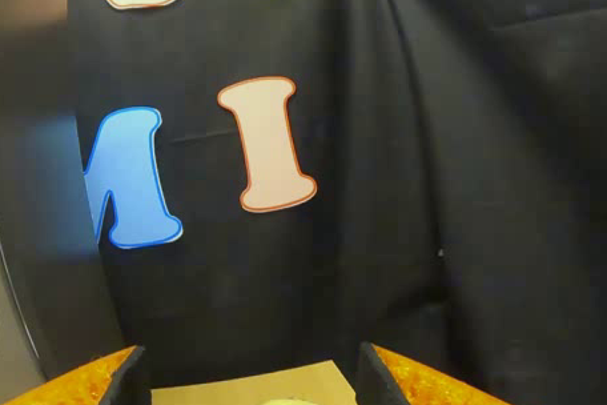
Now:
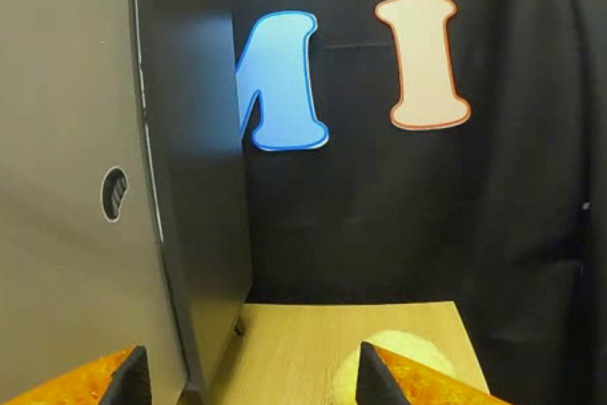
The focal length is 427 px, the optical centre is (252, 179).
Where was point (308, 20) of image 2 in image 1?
[152, 115]
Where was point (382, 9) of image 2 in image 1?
[224, 96]
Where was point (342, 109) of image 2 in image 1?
[193, 201]
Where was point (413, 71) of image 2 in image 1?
[257, 155]
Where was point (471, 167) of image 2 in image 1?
[325, 236]
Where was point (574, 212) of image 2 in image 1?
[431, 260]
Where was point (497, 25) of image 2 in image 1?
[337, 97]
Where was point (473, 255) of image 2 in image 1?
[341, 314]
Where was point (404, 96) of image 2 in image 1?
[251, 181]
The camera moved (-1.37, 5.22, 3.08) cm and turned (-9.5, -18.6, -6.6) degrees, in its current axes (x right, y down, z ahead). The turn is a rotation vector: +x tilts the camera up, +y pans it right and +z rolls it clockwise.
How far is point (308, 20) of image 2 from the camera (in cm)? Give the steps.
Match in image 1: (152, 115)
Lens distortion: too large to triangulate
Estimated depth: about 75.1 cm
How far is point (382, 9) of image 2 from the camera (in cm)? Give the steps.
Match in image 1: (224, 96)
Lens distortion: too large to triangulate
Estimated depth: about 73.5 cm
